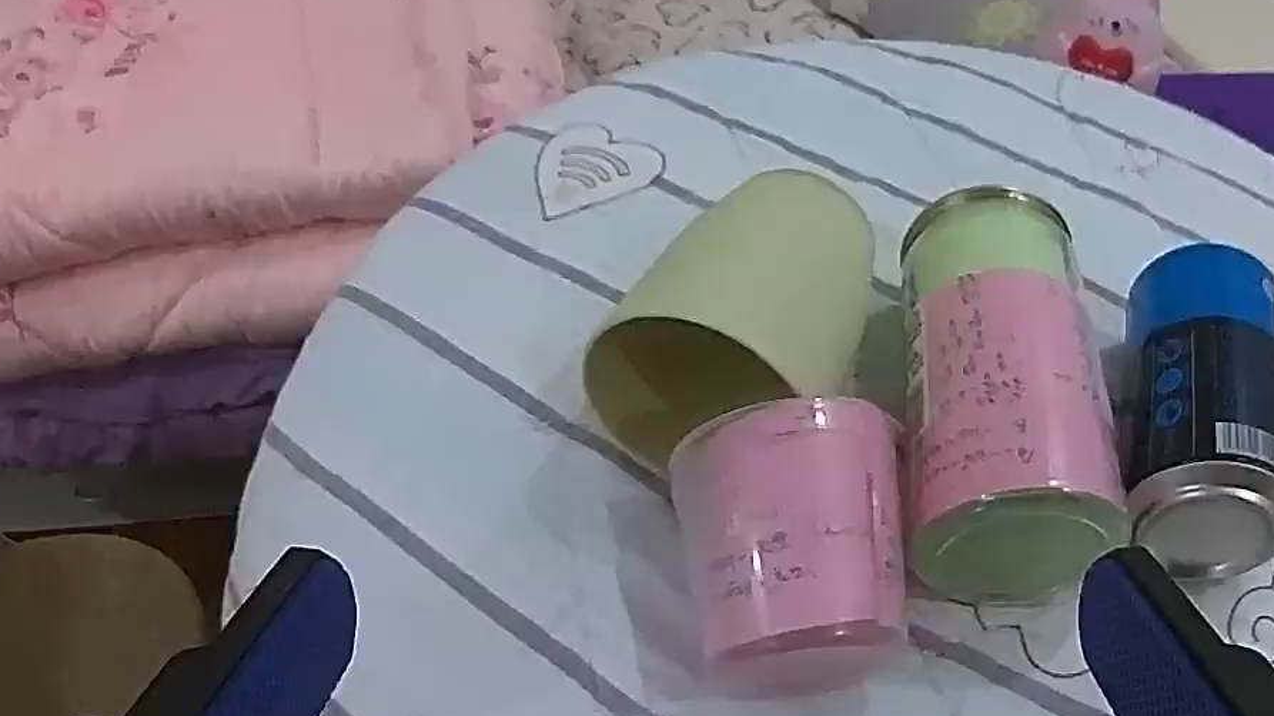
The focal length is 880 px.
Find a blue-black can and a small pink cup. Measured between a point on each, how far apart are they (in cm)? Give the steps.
Blue-black can: at (1206, 410), depth ≈ 24.5 cm
Small pink cup: at (792, 542), depth ≈ 21.8 cm
Offset in the image plane ≈ 13.8 cm
Depth offset = 24.5 − 21.8 = 2.7 cm
Straight-line distance = √(offset in the image plane² + depth offset²) = √(13.8² + 2.7²) = 14.1 cm
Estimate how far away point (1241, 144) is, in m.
0.453
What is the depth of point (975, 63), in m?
0.494
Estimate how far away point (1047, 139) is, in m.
0.443
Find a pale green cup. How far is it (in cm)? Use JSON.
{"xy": [734, 314], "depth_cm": 25.0}
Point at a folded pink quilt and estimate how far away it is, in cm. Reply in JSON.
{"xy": [187, 121], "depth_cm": 72.9}
